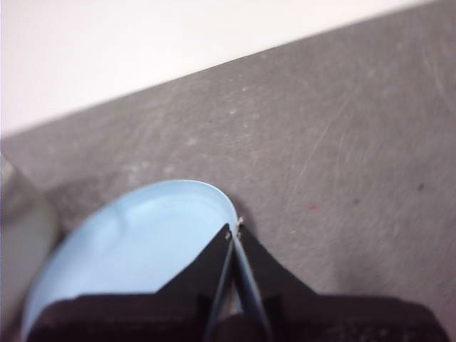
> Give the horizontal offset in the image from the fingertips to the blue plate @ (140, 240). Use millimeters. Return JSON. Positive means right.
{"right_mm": -97}
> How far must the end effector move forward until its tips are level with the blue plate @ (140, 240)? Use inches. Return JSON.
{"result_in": 6.7}
